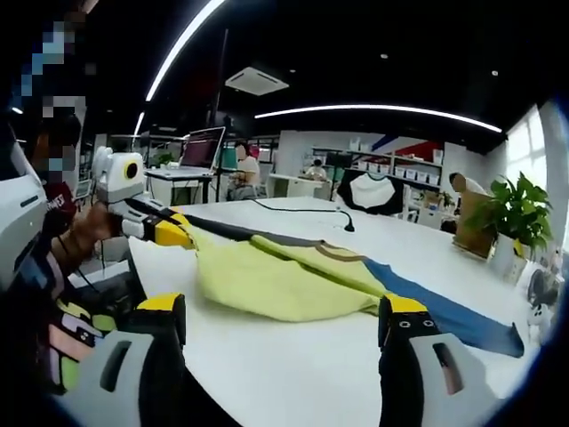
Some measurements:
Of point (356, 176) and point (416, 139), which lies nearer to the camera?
point (356, 176)
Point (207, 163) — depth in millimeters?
854mm
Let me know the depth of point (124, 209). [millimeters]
184mm
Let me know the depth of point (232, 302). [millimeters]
197mm
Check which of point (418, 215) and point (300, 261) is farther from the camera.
point (418, 215)
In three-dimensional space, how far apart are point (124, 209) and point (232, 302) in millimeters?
187mm
